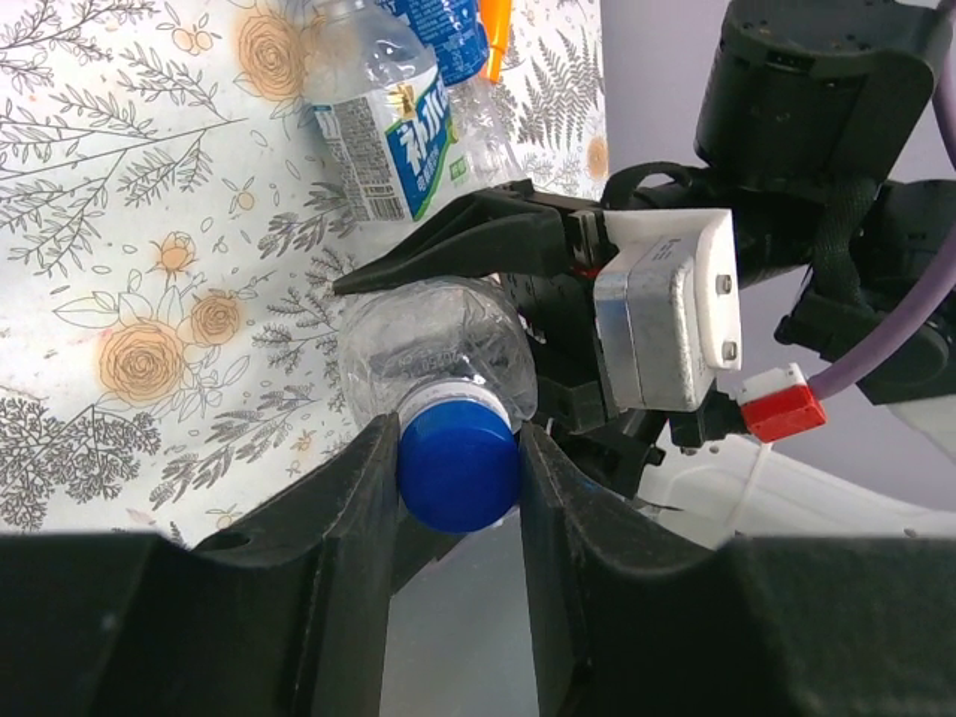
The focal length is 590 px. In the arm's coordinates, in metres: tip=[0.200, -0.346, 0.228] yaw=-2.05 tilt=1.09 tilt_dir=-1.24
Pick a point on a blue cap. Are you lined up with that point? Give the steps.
Blue cap: pixel (459, 477)
Spot straight below the gripper: (460, 434)
Gap right in the image ≈ -0.011 m
Gap up in the image ≈ -0.006 m
Image right, in the arm's axes = (cos(yaw), sin(yaw)) = (cos(-2.05), sin(-2.05)) = (-0.461, -0.887)
Image up, in the arm's axes = (-sin(yaw), cos(yaw)) = (0.887, -0.461)
Move = gap right × image right + gap up × image up = -0.011 × (-0.461, -0.887) + (-0.006) × (0.887, -0.461) = (0.000, 0.013) m
Target = tip + move = (0.200, -0.346) + (0.000, 0.013) = (0.200, -0.333) m
Length of the move = √(0.000² + 0.013²) = 0.013 m
Lined up (within 0.02 m)? 0.013 < 0.02, so yes
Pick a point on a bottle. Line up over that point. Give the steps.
Bottle: pixel (433, 351)
Spot straight below the gripper: (460, 434)
Gap right in the image ≈ 0.025 m, ignoring height (the point only appears left of the landing spot because of the viewpoint)
Gap up in the image ≈ 0.015 m
Image right, in the arm's axes = (cos(yaw), sin(yaw)) = (cos(-2.05), sin(-2.05)) = (-0.461, -0.887)
Image up, in the arm's axes = (-sin(yaw), cos(yaw)) = (0.887, -0.461)
Move = gap right × image right + gap up × image up = 0.025 × (-0.461, -0.887) + 0.015 × (0.887, -0.461) = (0.002, -0.029) m
Target = tip + move = (0.200, -0.346) + (0.002, -0.029) = (0.202, -0.375) m
Length of the move = √(0.002² + (-0.029)²) = 0.029 m
Lined up before the move (within 0.02 m)? 0.029 ≥ 0.02, so no
